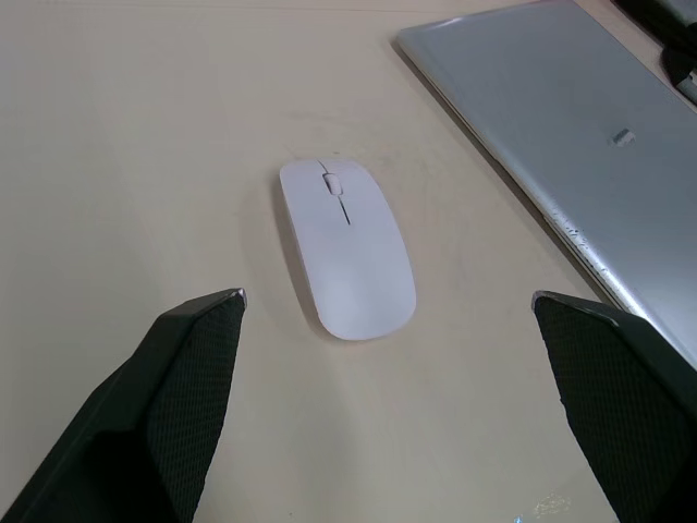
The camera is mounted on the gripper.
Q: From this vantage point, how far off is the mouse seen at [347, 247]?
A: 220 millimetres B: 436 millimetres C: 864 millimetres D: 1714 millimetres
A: A
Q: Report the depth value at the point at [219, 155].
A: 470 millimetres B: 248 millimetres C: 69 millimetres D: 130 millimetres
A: B
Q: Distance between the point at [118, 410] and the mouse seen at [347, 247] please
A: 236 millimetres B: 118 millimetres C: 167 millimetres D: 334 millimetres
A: C
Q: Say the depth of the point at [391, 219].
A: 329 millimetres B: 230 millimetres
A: B
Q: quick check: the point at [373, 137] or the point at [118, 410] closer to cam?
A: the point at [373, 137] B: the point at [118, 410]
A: B
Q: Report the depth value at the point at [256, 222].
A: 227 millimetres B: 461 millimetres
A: A
